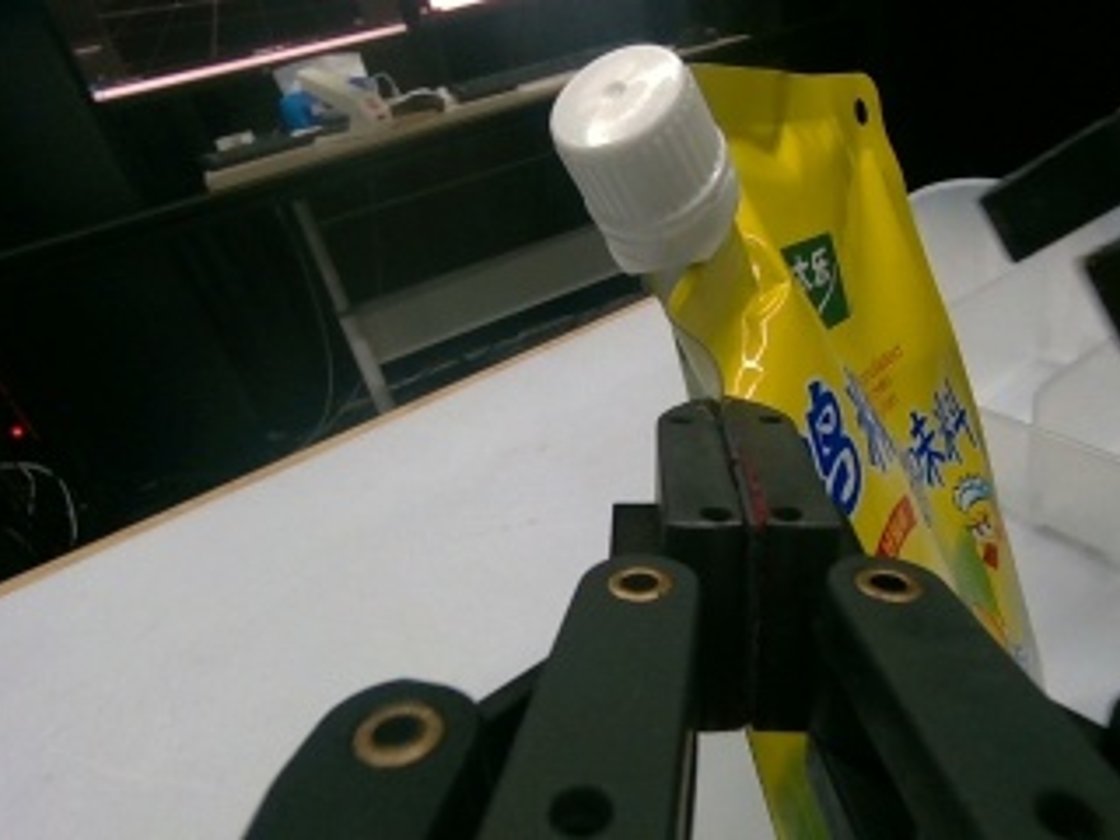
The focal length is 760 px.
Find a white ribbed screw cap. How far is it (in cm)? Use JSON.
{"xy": [635, 134], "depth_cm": 10.6}
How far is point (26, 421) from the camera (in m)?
1.626
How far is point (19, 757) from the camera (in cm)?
31.4
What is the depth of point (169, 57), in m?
1.332
